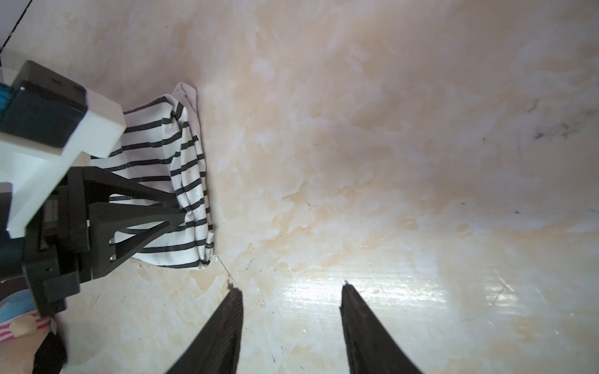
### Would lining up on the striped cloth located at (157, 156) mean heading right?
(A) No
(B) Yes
A

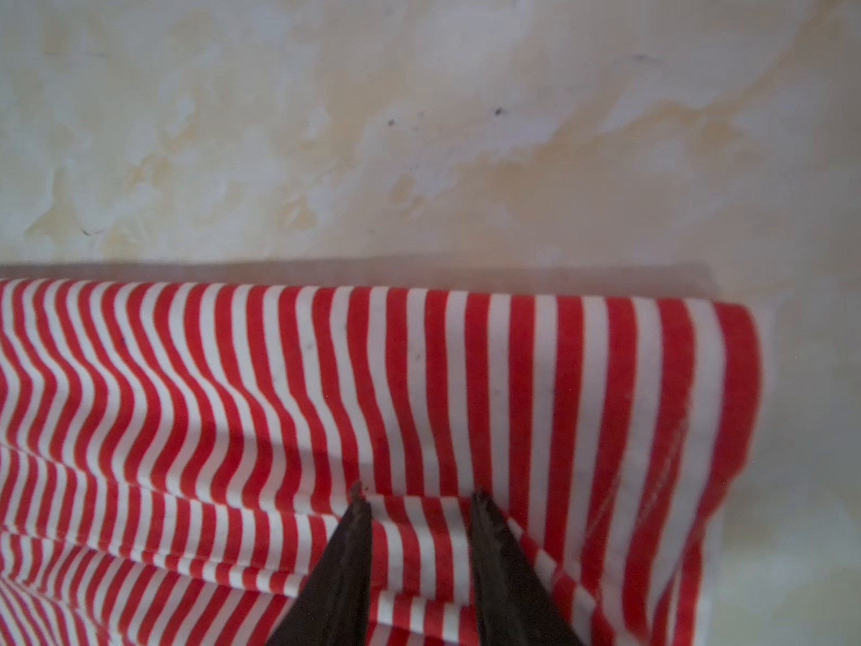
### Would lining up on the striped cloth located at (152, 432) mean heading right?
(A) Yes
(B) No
B

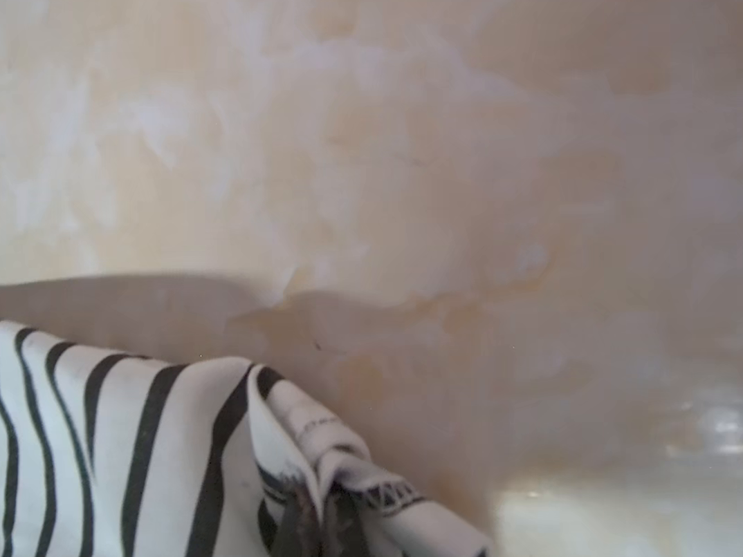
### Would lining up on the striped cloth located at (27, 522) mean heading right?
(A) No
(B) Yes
A

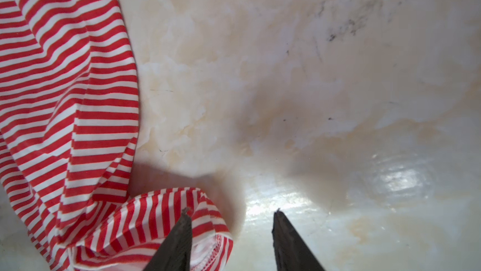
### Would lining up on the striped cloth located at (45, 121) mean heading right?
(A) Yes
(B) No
B

